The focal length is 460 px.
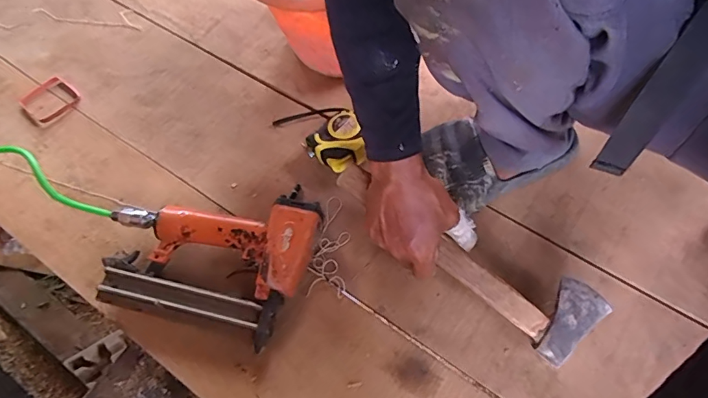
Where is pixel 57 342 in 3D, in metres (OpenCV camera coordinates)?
(-0.854, 0.414, 1.320)

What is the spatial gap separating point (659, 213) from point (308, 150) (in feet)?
1.481

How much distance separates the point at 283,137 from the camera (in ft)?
2.145

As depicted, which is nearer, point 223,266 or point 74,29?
point 223,266

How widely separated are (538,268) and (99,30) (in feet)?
2.552

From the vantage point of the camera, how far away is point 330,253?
57.1 cm

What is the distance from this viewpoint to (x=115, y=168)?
641 mm

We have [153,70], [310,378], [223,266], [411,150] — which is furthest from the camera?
[153,70]

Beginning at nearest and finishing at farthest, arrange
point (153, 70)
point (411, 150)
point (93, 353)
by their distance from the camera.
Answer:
point (411, 150) → point (153, 70) → point (93, 353)

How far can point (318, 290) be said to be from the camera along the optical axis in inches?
21.64

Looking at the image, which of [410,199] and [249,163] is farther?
[249,163]

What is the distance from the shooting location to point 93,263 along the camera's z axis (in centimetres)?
58.6

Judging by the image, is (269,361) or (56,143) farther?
(56,143)

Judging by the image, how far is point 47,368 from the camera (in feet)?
2.043

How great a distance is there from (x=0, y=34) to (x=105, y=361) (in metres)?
0.894

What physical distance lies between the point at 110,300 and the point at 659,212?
67.3cm

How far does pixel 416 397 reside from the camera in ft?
1.628

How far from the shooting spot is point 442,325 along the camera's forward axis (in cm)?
52.9

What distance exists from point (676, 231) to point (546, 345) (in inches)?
9.18

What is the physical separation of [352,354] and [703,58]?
0.414 meters

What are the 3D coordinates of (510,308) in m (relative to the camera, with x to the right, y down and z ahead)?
(0.170, 0.118, 0.496)

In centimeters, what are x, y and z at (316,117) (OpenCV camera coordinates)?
(-5.4, -11.7, 65.8)

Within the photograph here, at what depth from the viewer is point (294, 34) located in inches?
24.48
